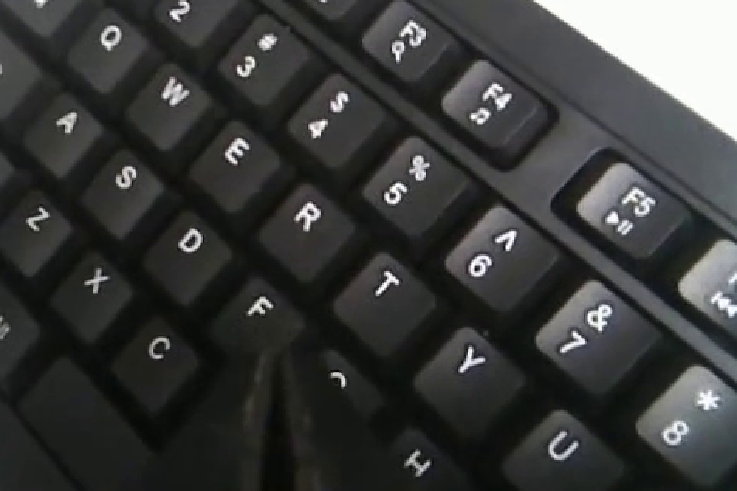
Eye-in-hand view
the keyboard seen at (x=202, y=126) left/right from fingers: Left by 0.014 m
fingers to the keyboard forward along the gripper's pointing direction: 0.048 m
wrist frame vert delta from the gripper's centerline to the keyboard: Up by 0.040 m
